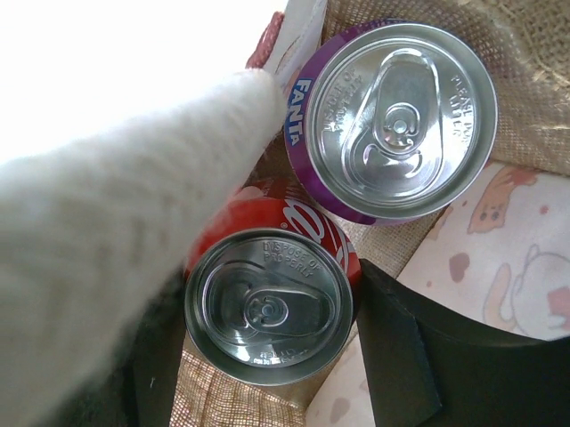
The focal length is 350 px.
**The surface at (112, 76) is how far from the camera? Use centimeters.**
About 20.5 cm.

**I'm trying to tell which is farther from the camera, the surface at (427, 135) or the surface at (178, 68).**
The surface at (178, 68).

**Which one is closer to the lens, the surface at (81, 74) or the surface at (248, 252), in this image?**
The surface at (248, 252).

